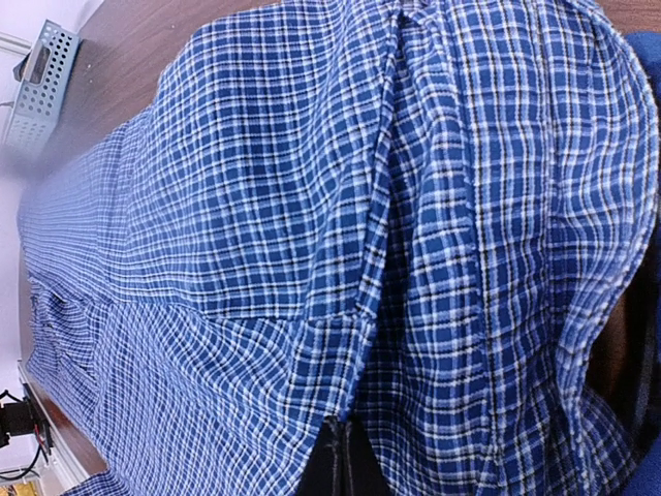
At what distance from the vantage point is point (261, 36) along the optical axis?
4.35 inches

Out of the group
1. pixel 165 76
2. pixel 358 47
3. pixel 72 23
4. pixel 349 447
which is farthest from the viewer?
pixel 72 23

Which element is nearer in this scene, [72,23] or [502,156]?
[502,156]

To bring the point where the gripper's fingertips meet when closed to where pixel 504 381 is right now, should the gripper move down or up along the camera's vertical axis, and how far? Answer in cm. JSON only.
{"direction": "up", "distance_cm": 2.0}

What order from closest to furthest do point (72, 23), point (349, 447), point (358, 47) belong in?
point (349, 447)
point (358, 47)
point (72, 23)

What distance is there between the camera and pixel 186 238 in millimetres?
127

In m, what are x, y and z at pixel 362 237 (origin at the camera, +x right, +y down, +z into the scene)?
(0.007, -0.002, 0.094)

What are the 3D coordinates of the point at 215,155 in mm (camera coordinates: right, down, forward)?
(-41, -31, 112)

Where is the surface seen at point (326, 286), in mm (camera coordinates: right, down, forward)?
(-2, 11, 96)

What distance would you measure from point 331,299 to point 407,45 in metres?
0.078

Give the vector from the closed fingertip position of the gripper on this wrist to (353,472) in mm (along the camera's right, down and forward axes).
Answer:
(2, -7, -29)

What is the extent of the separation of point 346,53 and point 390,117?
28mm

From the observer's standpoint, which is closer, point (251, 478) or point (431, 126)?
point (431, 126)

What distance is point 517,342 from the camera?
80 mm

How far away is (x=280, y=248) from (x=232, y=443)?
83mm

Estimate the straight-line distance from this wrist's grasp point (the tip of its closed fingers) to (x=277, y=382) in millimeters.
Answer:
27

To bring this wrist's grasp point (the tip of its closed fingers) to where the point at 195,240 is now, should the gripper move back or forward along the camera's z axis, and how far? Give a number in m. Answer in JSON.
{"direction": "forward", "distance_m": 0.030}

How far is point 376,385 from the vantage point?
102 millimetres

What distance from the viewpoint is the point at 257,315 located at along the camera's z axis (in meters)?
0.122

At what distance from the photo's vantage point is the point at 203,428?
0.135 m

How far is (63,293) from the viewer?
256mm

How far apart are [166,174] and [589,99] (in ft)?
0.492

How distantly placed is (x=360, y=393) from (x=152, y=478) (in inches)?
6.75

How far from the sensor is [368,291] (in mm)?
94

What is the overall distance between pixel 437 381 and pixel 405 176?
0.055m

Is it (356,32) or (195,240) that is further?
(195,240)

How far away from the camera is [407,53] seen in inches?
3.63
